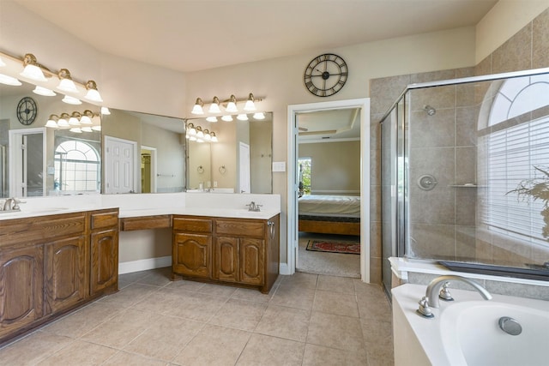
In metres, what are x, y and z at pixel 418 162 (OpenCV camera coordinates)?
(1.36, -0.20, 2.05)

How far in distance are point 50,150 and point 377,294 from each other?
352 centimetres

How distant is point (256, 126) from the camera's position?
9.10ft

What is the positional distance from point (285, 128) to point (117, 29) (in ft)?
6.51

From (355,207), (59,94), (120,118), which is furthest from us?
(355,207)

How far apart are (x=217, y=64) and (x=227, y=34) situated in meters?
0.63

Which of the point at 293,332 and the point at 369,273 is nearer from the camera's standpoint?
the point at 293,332

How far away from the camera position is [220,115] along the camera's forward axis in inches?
114

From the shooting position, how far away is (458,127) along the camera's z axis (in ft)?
6.84

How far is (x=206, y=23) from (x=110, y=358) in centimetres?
279

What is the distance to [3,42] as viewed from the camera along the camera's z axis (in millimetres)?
1784

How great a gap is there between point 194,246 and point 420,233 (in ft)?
7.37

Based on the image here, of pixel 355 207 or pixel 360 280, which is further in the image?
pixel 355 207

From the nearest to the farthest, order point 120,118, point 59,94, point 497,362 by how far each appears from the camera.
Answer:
1. point 497,362
2. point 59,94
3. point 120,118

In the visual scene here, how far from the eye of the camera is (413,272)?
133 centimetres

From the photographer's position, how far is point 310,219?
4094mm

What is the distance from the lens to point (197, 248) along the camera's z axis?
2.36 m

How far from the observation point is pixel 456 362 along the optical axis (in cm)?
75

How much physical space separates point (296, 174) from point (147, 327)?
2077 mm

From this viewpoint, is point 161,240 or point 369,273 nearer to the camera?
point 369,273

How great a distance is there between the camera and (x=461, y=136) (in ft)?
6.79

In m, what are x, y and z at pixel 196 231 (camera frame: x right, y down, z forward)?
(-0.86, 0.53, 2.36)

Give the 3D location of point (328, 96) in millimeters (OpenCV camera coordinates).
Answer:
(625, -1009, 2516)
